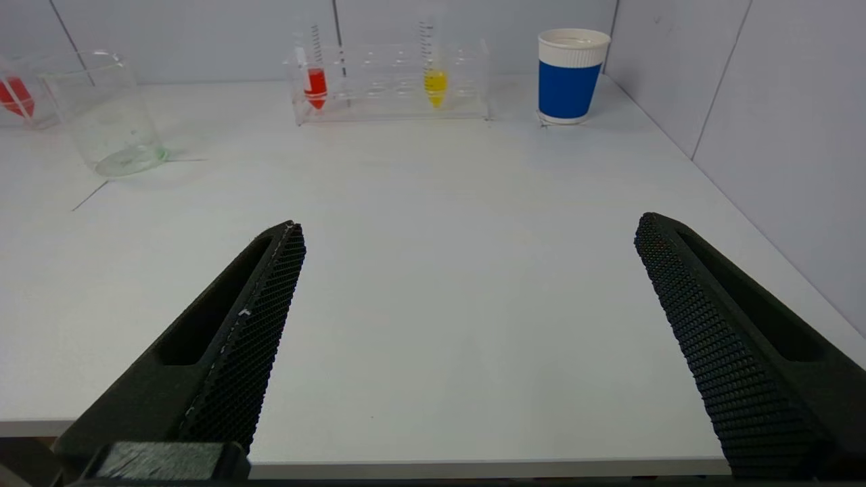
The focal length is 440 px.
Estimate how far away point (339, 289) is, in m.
0.306
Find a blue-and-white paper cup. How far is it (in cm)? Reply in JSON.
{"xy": [572, 48], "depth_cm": 44.8}
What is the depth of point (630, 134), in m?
0.490
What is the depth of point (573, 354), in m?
0.257
